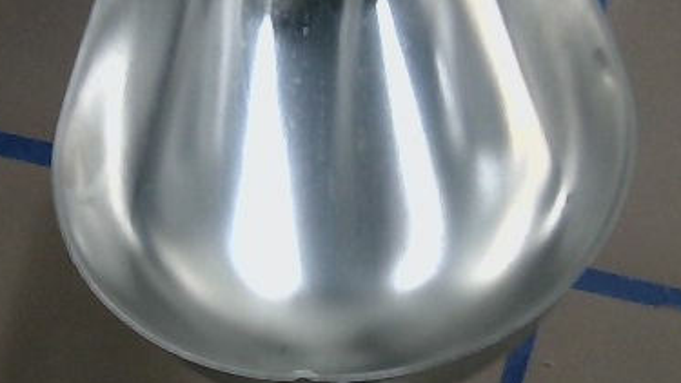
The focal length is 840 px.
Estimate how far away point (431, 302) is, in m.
0.141
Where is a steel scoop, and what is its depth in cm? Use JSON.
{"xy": [329, 89], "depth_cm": 15.6}
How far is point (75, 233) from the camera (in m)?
0.150
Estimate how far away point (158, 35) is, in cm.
15.9
